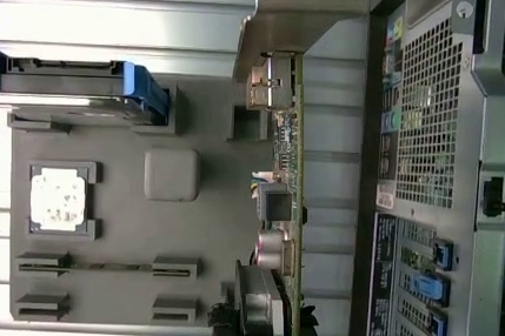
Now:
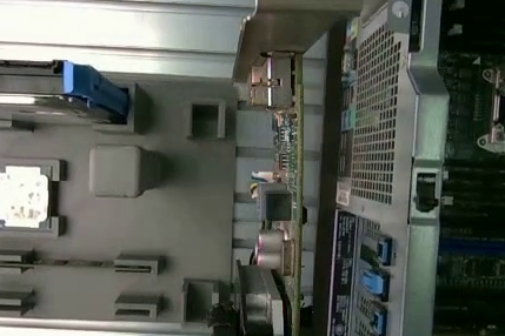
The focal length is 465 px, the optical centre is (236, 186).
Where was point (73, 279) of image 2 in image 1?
[109, 282]
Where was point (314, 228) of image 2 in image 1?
[353, 231]
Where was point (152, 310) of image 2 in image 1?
[190, 314]
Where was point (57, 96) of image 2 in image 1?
[114, 98]
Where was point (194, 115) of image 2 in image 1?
[236, 117]
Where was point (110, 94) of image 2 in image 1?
[156, 95]
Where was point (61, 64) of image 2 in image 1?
[121, 64]
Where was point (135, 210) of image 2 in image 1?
[172, 213]
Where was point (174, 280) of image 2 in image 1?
[211, 283]
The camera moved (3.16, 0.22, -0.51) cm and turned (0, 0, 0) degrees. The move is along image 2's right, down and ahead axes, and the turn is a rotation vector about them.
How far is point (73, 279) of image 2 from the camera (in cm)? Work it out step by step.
Same point in image 1: (109, 282)
Lens distortion: small
Corrected for the turn = (109, 282) rotated by (0, 0, 0) degrees = (109, 282)
Parallax in x = 109 - 73 = 36 px
Pixels from centre = 109 - 236 = -127 px
Depth = (focal length * move right - pixels from centre * move ahead) / parallax = (465 * 3.16 - (-127) * (-0.51)) / 36 = (1469.4 - 64.77) / 36 = 1404.63 / 36 = 39.0 cm
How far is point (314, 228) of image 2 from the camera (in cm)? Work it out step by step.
Same point in image 1: (353, 231)
Lens distortion: small
Corrected for the turn = (353, 231) rotated by (0, 0, 0) degrees = (353, 231)
Parallax in x = 353 - 314 = 39 px
Pixels from centre = 353 - 236 = 117 px
Depth = (focal length * move right - pixels from centre * move ahead) / parallax = (465 * 3.16 - 117 * (-0.51)) / 39 = (1469.4 - (-59.67)) / 39 = 1529.07 / 39 = 39.2 cm
